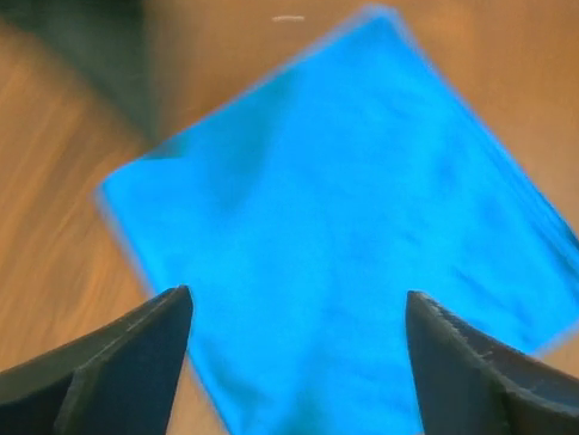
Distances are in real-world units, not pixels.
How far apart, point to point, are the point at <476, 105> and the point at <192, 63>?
About 21.2 cm.
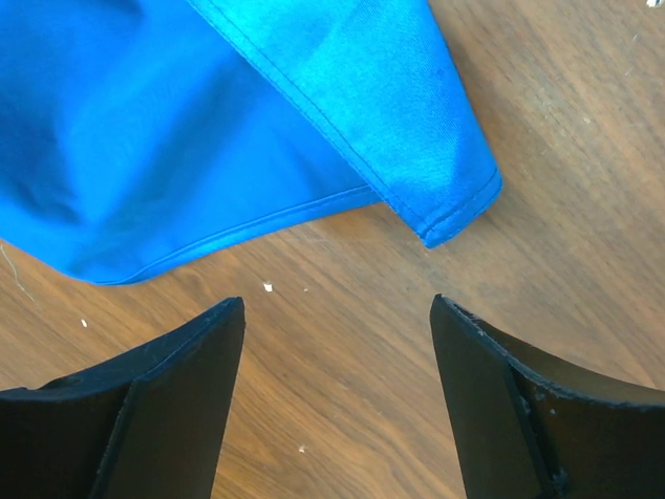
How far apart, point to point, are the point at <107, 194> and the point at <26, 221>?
About 3.3 cm.
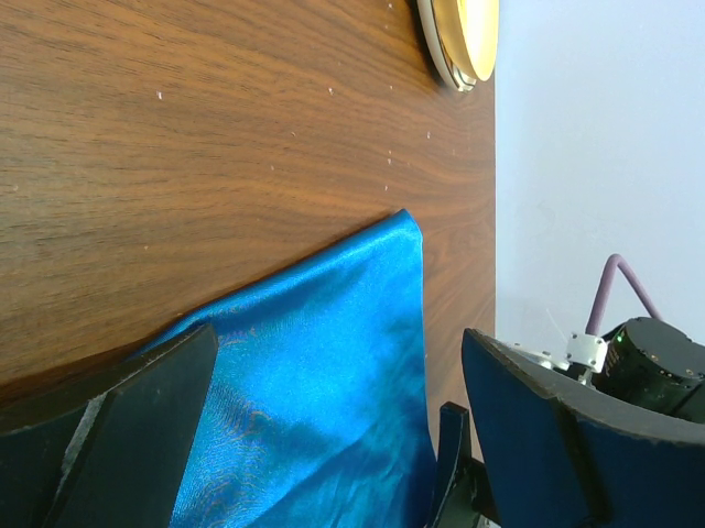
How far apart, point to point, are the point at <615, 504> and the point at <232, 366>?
About 13.5 cm.
